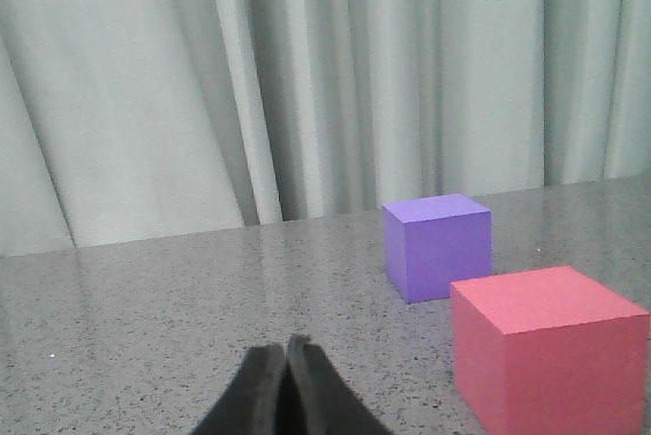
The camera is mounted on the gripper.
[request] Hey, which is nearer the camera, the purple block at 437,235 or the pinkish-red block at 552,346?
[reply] The pinkish-red block.
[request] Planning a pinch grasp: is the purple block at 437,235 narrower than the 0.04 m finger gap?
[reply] No.
